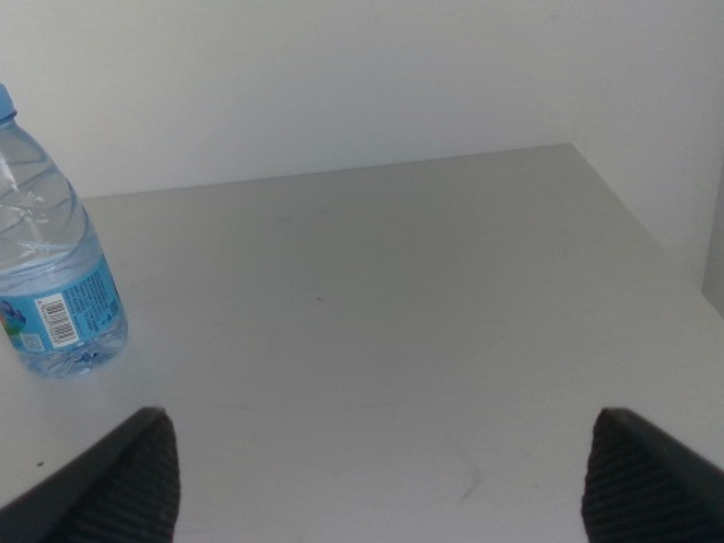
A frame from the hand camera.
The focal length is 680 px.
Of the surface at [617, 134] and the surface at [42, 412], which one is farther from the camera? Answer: The surface at [617, 134].
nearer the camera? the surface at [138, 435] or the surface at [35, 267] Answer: The surface at [138, 435].
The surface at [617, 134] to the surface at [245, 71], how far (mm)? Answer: 337 mm.
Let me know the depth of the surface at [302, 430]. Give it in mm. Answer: 344 mm.
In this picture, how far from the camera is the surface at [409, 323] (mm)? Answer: 412 mm.
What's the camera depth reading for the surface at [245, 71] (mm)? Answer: 574 mm.
